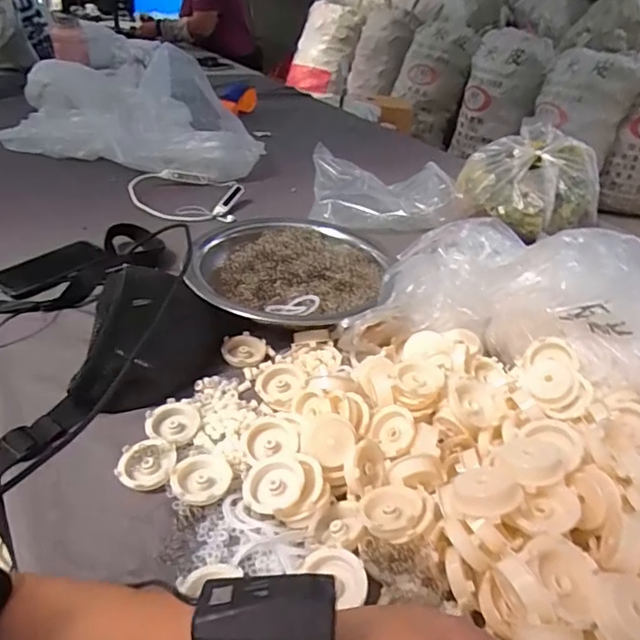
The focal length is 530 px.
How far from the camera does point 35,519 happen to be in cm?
46.3

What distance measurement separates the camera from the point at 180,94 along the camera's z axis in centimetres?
146.5

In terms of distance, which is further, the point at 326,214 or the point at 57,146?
the point at 57,146

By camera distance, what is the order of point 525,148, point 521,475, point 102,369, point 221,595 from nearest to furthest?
point 221,595, point 521,475, point 102,369, point 525,148

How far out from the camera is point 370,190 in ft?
3.437

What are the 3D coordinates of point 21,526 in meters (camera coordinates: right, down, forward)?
(-0.258, 0.178, 0.457)

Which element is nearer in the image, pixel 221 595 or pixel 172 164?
pixel 221 595

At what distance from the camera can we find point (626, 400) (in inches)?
20.92

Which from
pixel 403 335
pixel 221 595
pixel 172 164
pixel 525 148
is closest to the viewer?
pixel 221 595

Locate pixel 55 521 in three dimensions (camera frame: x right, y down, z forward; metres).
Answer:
(-0.231, 0.176, 0.463)

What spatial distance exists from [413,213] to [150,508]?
29.32 inches

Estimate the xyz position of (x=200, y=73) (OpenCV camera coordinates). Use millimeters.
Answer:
(-334, -688, 1478)

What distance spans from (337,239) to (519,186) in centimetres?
39.5

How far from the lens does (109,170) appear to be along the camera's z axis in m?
1.226

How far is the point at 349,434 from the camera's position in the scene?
1.598ft

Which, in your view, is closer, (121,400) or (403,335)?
(121,400)

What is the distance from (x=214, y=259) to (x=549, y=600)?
1.989 feet

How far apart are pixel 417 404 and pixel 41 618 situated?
374 millimetres

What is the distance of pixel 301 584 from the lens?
10.43 inches

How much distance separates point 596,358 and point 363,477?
297 millimetres

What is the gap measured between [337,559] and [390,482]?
0.085 meters

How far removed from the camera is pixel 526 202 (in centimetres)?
97.1

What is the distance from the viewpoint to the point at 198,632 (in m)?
0.254
